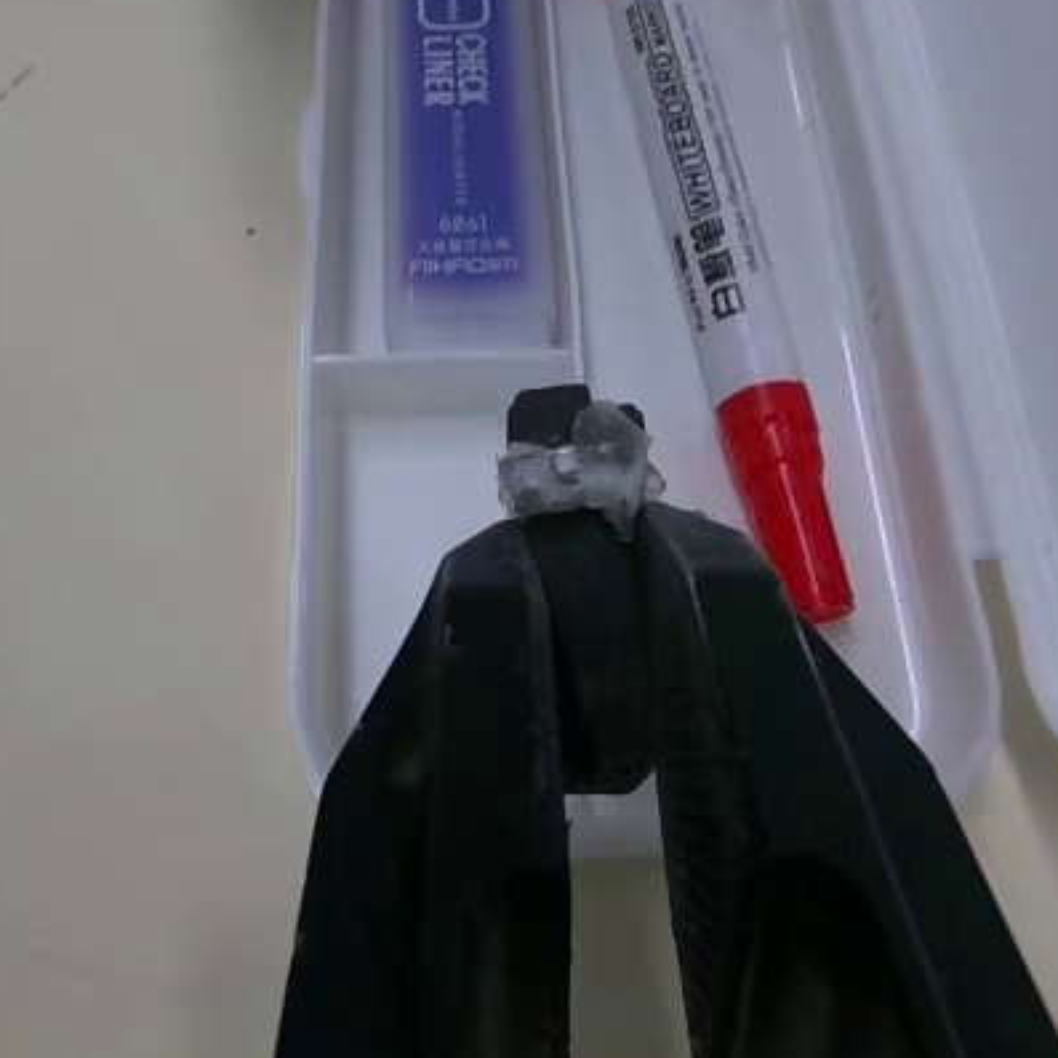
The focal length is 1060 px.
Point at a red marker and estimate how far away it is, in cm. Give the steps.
Pixel: (750, 363)
Endpoints: (678, 278), (765, 253)
Size in pixels = √((765 - 678)² + (278 - 253)²) = 91 px
True size ≈ 1.4 cm
Distance from the camera = focal length · true size / size in pixels = 1060 · 1.4 / 91 = 16.3 cm
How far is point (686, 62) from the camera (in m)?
0.177
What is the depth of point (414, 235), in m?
0.158
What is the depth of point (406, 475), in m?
0.154
